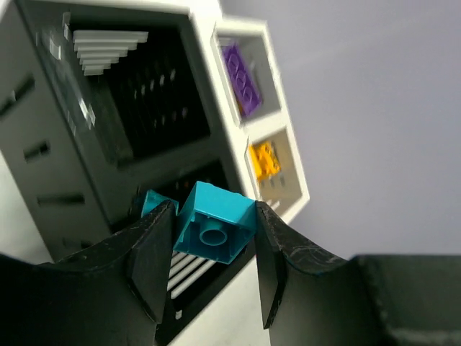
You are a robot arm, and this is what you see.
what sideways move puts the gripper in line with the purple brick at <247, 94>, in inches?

right: 1.0 in

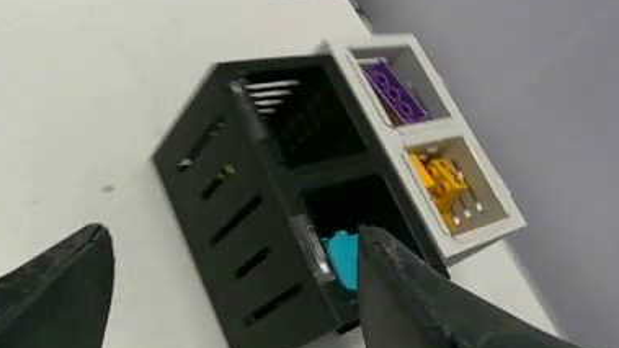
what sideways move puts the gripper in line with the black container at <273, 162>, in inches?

right: 0.6 in

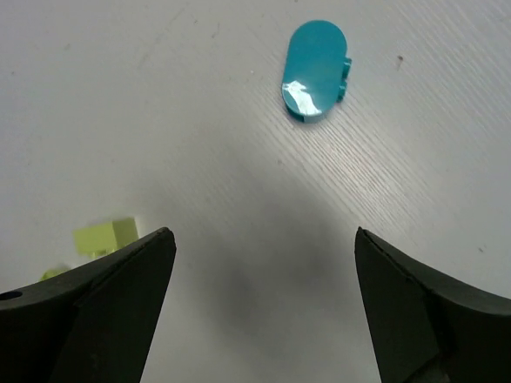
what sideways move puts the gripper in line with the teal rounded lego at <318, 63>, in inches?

right: 1.2 in

